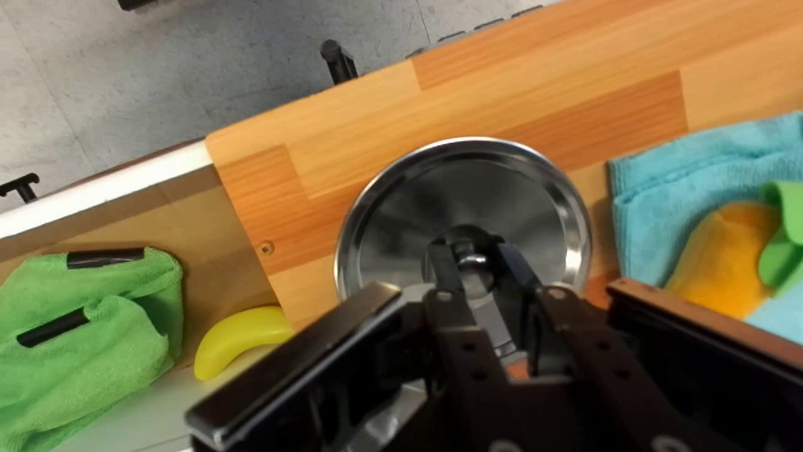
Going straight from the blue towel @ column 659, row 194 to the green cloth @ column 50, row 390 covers 38.3 centimetres.
